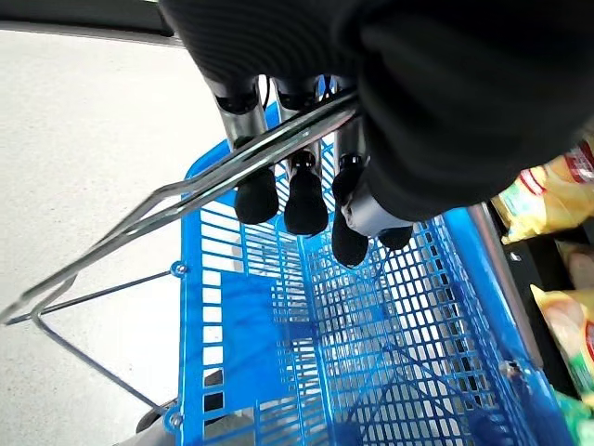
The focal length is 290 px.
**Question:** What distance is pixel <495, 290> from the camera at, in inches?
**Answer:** around 6.3 inches

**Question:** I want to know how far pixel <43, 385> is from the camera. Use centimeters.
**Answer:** around 46.3 centimeters

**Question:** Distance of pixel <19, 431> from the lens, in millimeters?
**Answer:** around 436 millimeters

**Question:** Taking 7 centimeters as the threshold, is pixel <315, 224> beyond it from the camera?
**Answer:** yes

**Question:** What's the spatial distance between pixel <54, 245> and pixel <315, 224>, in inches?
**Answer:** around 24.1 inches

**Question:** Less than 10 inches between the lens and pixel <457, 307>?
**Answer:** yes

